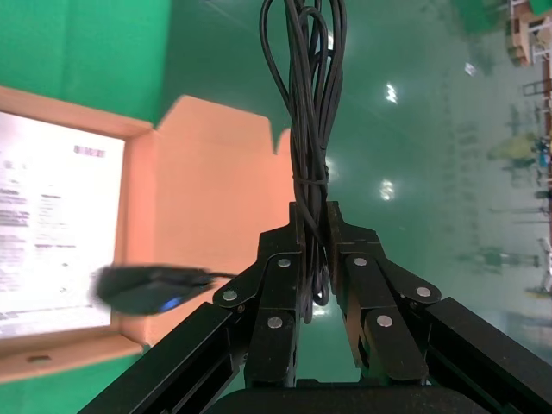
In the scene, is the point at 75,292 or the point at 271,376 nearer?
the point at 271,376

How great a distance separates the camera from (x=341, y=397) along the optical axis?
2.55 inches

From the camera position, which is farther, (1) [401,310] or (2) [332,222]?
(2) [332,222]

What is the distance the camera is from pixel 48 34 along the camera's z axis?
1.319ft

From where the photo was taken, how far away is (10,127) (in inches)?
14.52

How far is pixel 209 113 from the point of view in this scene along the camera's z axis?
0.46 metres

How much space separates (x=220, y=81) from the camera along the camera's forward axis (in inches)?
22.43

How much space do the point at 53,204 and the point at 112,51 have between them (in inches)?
7.61

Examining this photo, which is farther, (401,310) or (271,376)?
(401,310)

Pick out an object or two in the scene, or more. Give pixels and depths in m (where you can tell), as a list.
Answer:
- box (18,366): 0.340 m
- mouse (152,289)

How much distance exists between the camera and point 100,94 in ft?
1.43

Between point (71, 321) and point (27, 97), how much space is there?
224 millimetres

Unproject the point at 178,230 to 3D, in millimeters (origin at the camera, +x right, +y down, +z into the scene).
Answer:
(-110, 27, 432)

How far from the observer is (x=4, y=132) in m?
0.37

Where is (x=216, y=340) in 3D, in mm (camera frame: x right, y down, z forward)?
(-14, 32, 90)

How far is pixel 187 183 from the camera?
442mm

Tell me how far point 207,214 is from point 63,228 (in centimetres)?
15.1

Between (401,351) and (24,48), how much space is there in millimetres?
456
